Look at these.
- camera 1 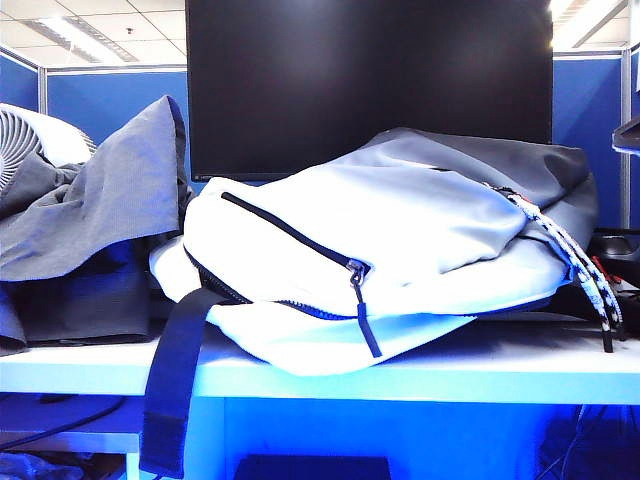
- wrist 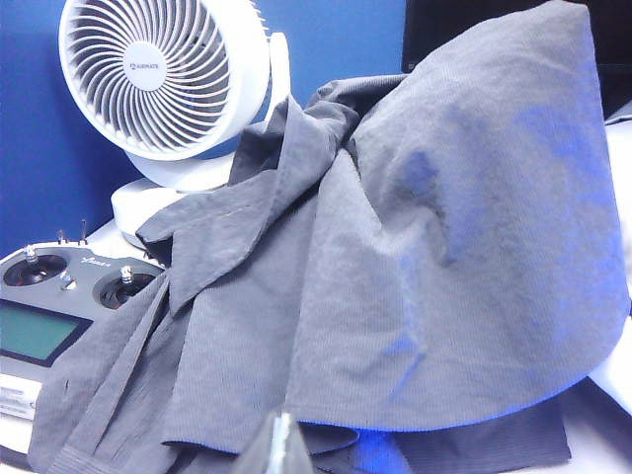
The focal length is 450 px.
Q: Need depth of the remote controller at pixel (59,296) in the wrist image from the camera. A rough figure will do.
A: 32 centimeters
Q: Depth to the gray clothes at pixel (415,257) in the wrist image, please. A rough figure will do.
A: 24 centimeters
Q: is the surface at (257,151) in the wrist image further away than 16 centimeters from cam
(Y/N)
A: Y
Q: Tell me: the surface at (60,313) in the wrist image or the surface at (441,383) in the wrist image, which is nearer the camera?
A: The surface at (441,383) in the wrist image
